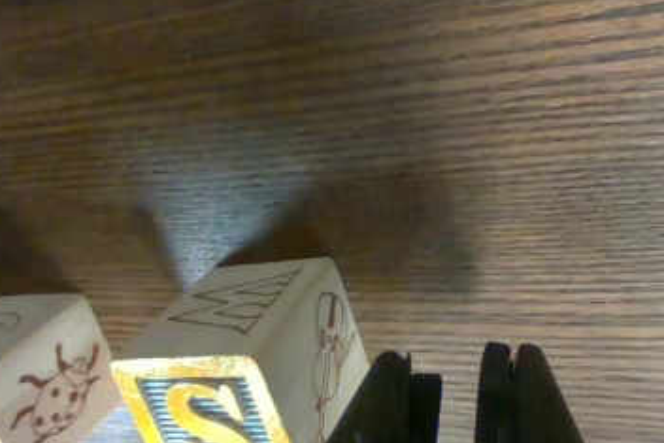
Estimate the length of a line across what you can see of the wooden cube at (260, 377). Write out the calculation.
Physical size: about 4.0 cm
Edges: (144, 435), (355, 330)
Apparent size = sqrt((355 - 144)^2 + (435 - 330)^2) = 236 px
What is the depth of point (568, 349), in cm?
11.2
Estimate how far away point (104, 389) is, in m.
0.144
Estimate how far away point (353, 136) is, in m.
0.109
